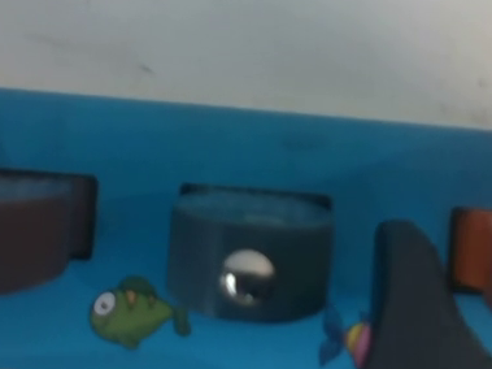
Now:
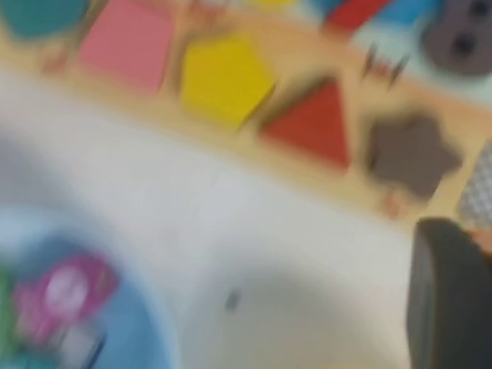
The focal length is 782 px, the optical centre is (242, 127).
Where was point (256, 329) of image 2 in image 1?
out of view
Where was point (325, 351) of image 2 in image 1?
out of view
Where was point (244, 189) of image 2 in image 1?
out of view
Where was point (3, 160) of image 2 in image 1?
out of view
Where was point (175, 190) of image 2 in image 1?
out of view
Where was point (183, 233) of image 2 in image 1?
out of view
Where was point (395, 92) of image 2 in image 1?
out of view
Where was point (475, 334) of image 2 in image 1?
on the gripper
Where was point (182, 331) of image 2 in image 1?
out of view
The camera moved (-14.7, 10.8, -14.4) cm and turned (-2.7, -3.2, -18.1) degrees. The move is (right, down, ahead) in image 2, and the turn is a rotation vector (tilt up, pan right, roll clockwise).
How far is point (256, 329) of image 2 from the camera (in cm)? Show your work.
Same point in image 1: out of view, so can't triangulate
Estimated depth ≈ 30.7 cm
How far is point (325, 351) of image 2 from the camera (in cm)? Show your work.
Same point in image 1: out of view, so can't triangulate
Estimated depth ≈ 30.3 cm
